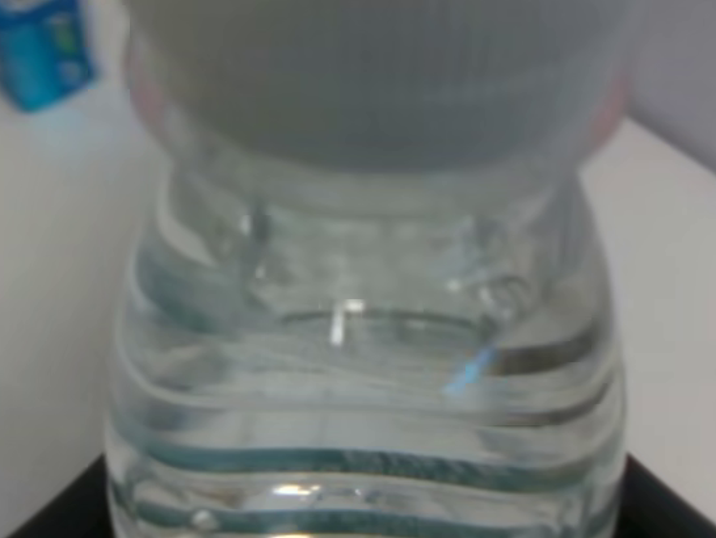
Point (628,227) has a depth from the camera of 41 cm.
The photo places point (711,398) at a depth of 36 cm.
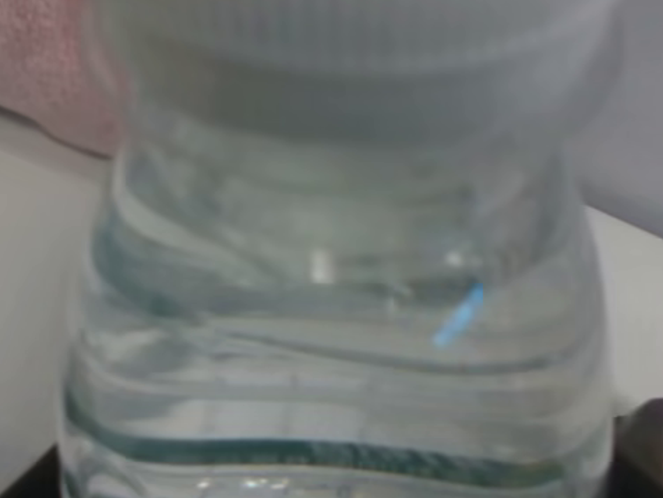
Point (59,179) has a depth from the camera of 29 cm.
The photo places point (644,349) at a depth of 29 cm.
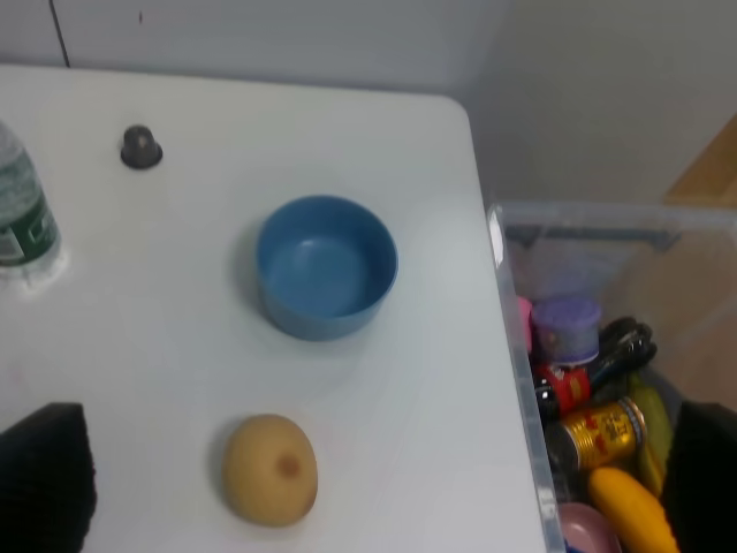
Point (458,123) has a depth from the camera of 70 cm.
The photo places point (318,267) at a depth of 59 cm.
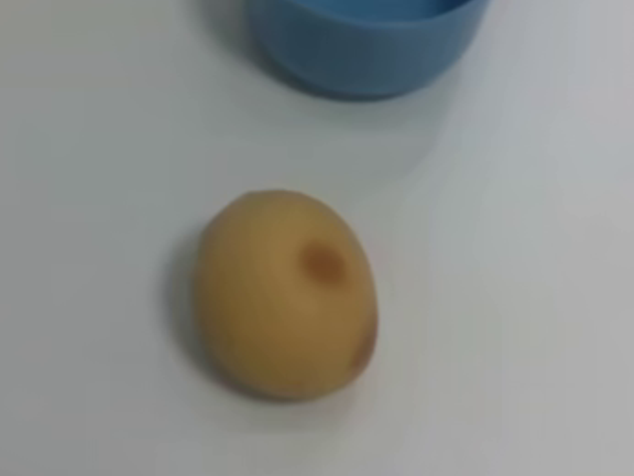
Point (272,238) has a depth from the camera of 36 cm.
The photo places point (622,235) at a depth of 44 cm.
